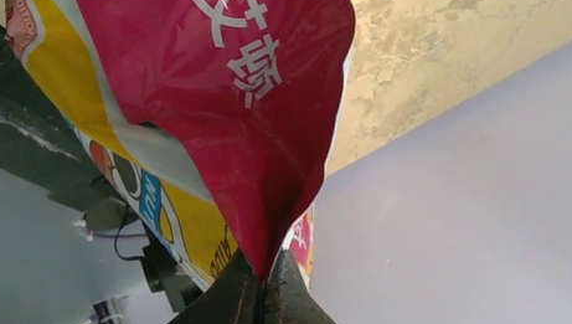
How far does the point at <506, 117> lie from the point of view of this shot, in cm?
about 87.6 centimetres
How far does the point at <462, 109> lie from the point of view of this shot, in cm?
about 89.9 centimetres
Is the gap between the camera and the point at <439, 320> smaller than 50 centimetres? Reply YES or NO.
NO
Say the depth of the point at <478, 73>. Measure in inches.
about 32.0 inches
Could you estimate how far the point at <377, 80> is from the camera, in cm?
about 69.2 centimetres
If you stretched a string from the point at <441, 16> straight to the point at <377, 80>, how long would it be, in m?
about 0.112 metres
